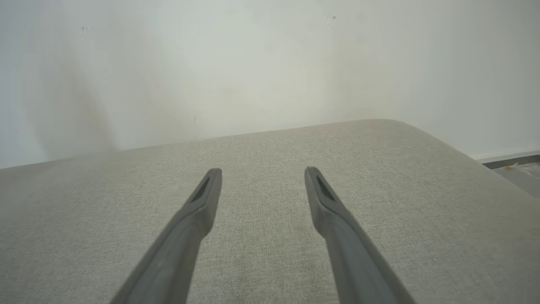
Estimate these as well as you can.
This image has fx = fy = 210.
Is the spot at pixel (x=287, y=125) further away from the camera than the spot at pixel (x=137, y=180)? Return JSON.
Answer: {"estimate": true}
